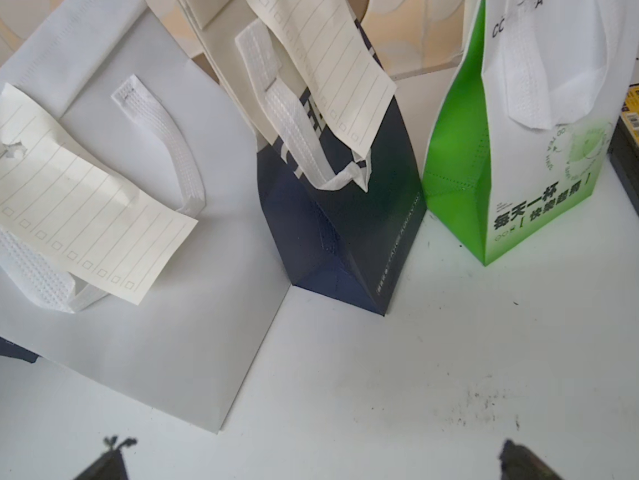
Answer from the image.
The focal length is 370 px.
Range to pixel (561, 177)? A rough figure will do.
Estimated at 30 cm.

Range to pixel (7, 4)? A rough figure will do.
Estimated at 48 cm.

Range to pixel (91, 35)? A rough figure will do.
Estimated at 23 cm.

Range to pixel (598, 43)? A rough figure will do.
Estimated at 23 cm.

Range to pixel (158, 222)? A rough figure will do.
Estimated at 23 cm.

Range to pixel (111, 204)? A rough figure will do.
Estimated at 22 cm.

